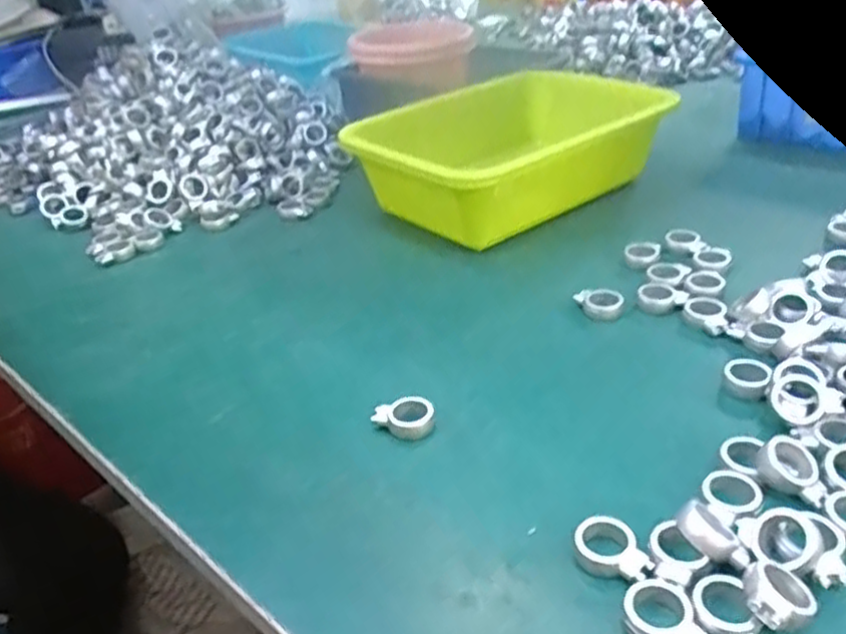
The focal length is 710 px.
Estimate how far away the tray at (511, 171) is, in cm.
64.6
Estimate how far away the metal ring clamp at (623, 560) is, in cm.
30.5
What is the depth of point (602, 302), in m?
0.477
